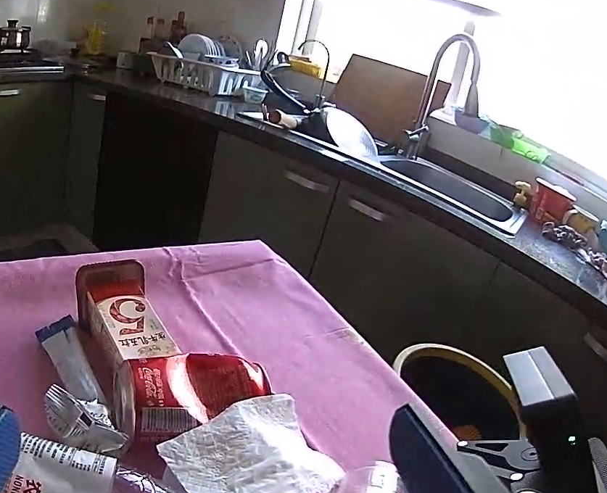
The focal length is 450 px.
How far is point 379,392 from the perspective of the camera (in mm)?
447

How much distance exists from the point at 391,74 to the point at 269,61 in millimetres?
482

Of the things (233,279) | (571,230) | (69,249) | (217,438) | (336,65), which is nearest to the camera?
(217,438)

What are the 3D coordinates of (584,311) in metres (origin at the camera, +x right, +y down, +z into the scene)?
(0.570, 0.109, 0.757)

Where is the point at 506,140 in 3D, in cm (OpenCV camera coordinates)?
(66.7, -34.4, 130.9)

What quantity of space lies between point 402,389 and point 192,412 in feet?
0.839

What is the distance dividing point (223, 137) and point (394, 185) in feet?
1.717

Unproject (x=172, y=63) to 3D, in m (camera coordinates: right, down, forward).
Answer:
(-0.481, -0.730, 1.599)

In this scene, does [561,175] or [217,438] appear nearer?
[217,438]

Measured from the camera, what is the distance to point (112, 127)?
1509 millimetres

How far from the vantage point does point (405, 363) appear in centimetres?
60.5

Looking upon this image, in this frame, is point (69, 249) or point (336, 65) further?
point (69, 249)

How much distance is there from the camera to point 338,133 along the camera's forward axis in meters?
1.219

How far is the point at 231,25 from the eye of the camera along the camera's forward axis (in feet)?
5.875

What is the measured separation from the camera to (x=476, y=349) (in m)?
0.911

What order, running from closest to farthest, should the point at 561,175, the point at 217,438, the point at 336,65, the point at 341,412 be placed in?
1. the point at 217,438
2. the point at 341,412
3. the point at 561,175
4. the point at 336,65

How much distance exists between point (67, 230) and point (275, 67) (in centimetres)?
118.5

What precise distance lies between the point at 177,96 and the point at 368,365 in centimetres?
119.4

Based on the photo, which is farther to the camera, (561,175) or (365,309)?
(561,175)

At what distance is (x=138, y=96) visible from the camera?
1.390 meters

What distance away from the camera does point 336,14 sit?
1.632 m

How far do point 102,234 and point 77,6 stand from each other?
1.313 meters

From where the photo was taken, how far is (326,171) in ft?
3.448
